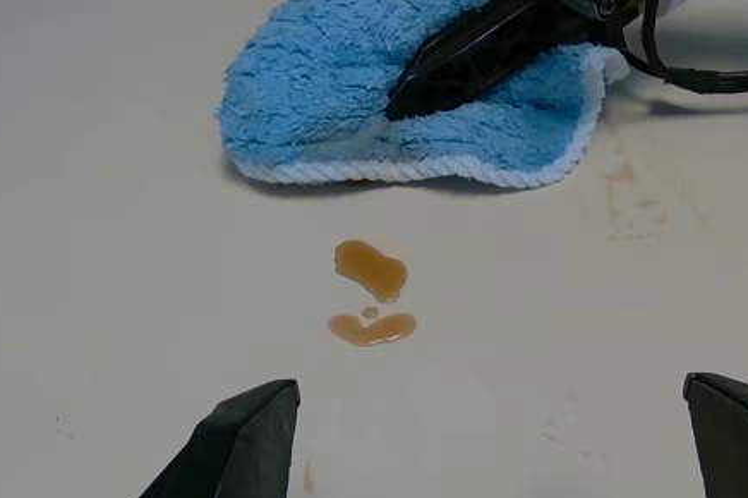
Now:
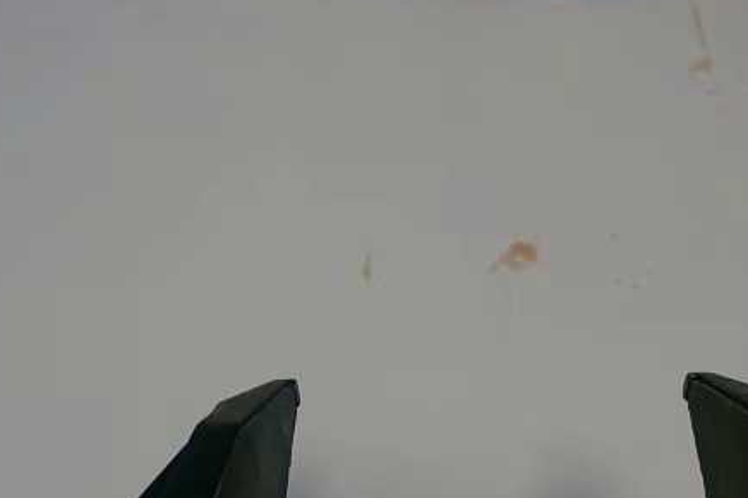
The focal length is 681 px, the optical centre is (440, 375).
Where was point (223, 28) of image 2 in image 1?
[123, 161]
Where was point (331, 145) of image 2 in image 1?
[242, 264]
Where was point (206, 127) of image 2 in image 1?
[114, 264]
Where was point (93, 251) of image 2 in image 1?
[7, 410]
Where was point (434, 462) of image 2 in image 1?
out of view
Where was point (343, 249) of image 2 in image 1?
[265, 370]
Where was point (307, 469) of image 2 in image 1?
out of view
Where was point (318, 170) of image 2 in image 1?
[231, 292]
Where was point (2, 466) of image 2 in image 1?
out of view
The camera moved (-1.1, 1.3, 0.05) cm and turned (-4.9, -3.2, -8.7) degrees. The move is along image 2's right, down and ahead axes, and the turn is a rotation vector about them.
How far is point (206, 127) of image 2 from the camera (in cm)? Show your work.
In image 1: (114, 264)
Lens distortion: small
Corrected for the turn = (114, 264) rotated by (4.9, 3.2, 8.7) degrees = (178, 161)
Parallax in y = 161 - 127 = 34 px
Pixels from centre = 161 - 375 = -214 px
Depth = (focal length · move down - pixels from centre · move ahead) / parallax = (681 · 1.3 - (-214) · 0.05) / 34 = (885.3 - (-10.7)) / 34 = 896 / 34 = 26.4 cm
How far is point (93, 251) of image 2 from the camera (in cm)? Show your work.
In image 1: (7, 410)
Lens distortion: small
Corrected for the turn = (7, 410) rotated by (4.9, 3.2, 8.7) degrees = (61, 291)
Parallax in y = 291 - 251 = 40 px
Pixels from centre = 291 - 375 = -84 px
Depth = (focal length · move down - pixels from centre · move ahead) / parallax = (681 · 1.3 - (-84) · 0.05) / 40 = (885.3 - (-4.2)) / 40 = 889.5 / 40 = 22.2 cm
